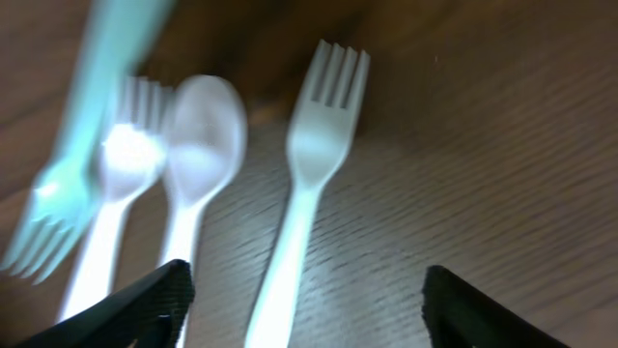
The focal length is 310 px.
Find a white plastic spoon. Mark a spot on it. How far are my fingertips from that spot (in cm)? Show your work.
Where the fingertips would meet: pixel (305, 287), depth ≈ 9.5 cm
White plastic spoon: pixel (207, 133), depth ≈ 13.8 cm
Ahead = object depth - fingertip depth = 13.8 - 9.5 = 4.3 cm
Right of the fingertips ≈ -4.4 cm
Down from the fingertips ≈ -5.2 cm
Straight-line distance = √(ahead² + right² + down²) = √(4.3² + (-4.4)² + (-5.2)²) = 8.1 cm
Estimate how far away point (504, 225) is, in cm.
15.0
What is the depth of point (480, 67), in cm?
13.2
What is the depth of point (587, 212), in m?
0.148
